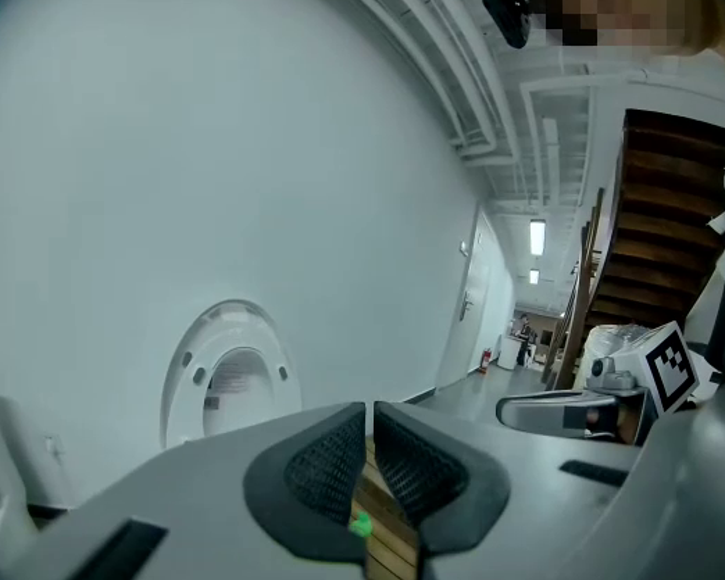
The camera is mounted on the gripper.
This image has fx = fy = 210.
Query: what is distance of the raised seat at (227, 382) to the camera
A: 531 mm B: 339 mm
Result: A: 531 mm
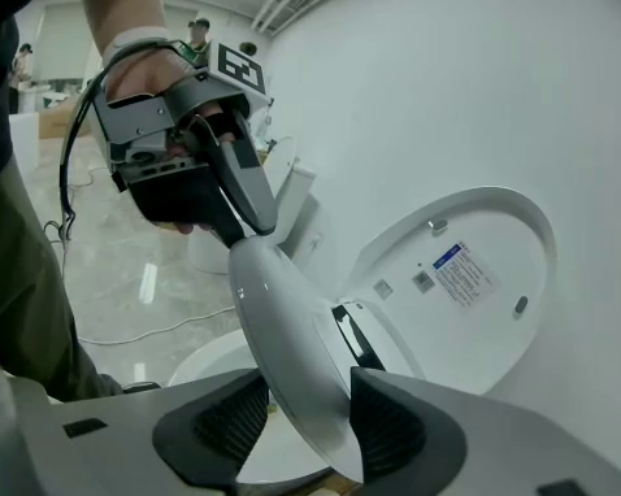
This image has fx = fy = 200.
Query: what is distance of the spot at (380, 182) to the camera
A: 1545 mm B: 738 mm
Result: B: 738 mm
